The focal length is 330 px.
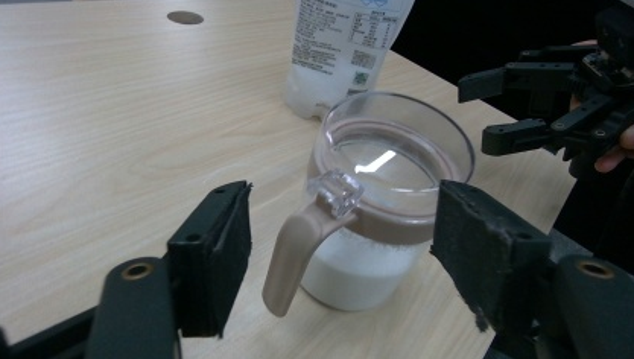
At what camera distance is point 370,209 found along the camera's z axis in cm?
14.4

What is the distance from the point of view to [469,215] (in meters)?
0.082

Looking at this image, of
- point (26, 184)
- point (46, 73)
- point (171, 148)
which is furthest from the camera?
point (46, 73)

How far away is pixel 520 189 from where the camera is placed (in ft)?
1.127

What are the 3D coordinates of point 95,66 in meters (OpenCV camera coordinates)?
(-0.232, -0.118, 0.343)

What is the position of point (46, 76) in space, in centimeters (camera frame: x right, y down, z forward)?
(-25.7, -9.8, 31.2)

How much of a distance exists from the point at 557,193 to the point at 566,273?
0.359 meters

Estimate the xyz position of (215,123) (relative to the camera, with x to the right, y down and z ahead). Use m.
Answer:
(-0.097, -0.053, 0.316)

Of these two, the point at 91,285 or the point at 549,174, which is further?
the point at 549,174

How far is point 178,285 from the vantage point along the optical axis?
0.228ft

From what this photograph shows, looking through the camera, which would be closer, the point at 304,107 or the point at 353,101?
the point at 353,101

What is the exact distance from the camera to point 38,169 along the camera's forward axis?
236 mm

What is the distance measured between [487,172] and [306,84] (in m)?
0.214

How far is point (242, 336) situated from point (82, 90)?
0.277 meters

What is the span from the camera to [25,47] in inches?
13.30

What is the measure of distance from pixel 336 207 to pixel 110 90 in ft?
0.959

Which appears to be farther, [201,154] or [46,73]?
[46,73]

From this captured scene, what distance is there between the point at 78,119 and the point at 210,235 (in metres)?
0.283

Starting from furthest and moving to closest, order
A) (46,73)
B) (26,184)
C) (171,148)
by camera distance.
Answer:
(46,73), (171,148), (26,184)

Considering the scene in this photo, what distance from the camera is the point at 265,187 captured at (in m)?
0.271

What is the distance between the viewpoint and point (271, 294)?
0.537ft

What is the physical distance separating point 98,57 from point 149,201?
22.3cm

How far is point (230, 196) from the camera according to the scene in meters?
0.088
